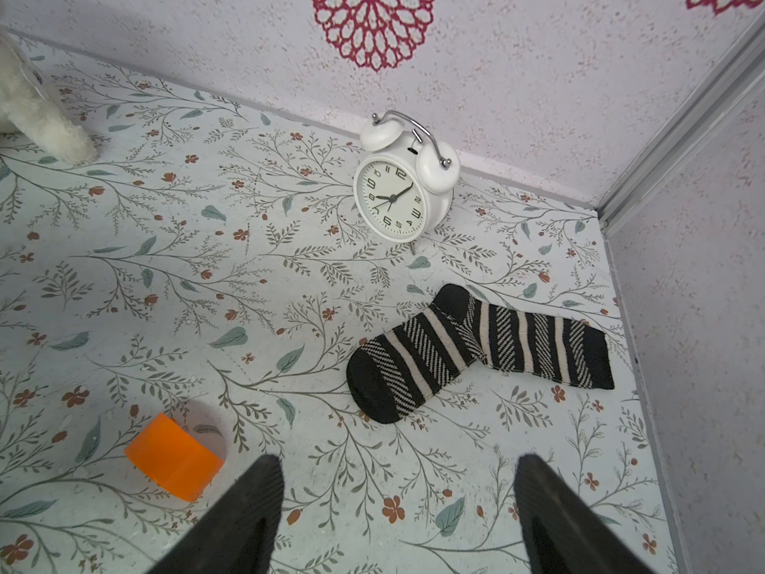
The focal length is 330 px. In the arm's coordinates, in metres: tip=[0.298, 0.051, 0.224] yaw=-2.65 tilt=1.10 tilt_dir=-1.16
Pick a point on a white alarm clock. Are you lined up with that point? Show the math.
White alarm clock: at (407, 176)
Going straight down, the gripper lands at: (354, 519)
Error right in the image ≈ 0.025 m
Error up in the image ≈ 0.284 m
Image right, in the arm's axes = (cos(yaw), sin(yaw)) = (cos(-2.65), sin(-2.65)) = (-0.882, -0.472)
Image up, in the arm's axes = (-sin(yaw), cos(yaw)) = (0.472, -0.882)
Move = error right × image right + error up × image up = 0.025 × (-0.882, -0.472) + 0.284 × (0.472, -0.882) = (0.112, -0.262) m
Target = tip + move = (0.298, 0.051) + (0.112, -0.262) = (0.410, -0.211) m
Length of the move = √(0.112² + (-0.262)²) = 0.285 m
Lined up (within 0.02 m)? 0.285 ≥ 0.02, so no
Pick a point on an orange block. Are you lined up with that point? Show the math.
Orange block: at (165, 451)
Going straight down, the gripper lands at: (354, 519)
Error right in the image ≈ -0.141 m
Error up in the image ≈ 0.033 m
Image right, in the arm's axes = (cos(yaw), sin(yaw)) = (cos(-2.65), sin(-2.65)) = (-0.882, -0.472)
Image up, in the arm's axes = (-sin(yaw), cos(yaw)) = (0.472, -0.882)
Move = error right × image right + error up × image up = -0.141 × (-0.882, -0.472) + 0.033 × (0.472, -0.882) = (0.140, 0.037) m
Target = tip + move = (0.298, 0.051) + (0.140, 0.037) = (0.438, 0.088) m
Length of the move = √(0.140² + 0.037²) = 0.145 m
Lined up (within 0.02 m)? 0.145 ≥ 0.02, so no
